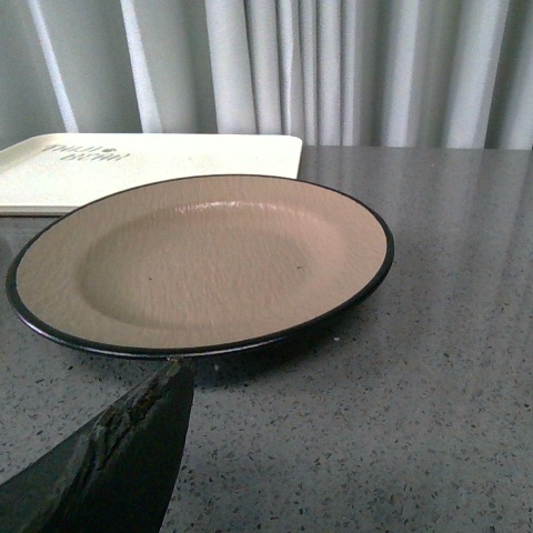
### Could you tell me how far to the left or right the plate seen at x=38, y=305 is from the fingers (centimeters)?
left 15.1 cm

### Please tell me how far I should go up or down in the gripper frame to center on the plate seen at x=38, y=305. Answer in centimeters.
down 5.3 cm

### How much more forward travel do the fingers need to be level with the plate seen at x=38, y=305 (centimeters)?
10.3 cm

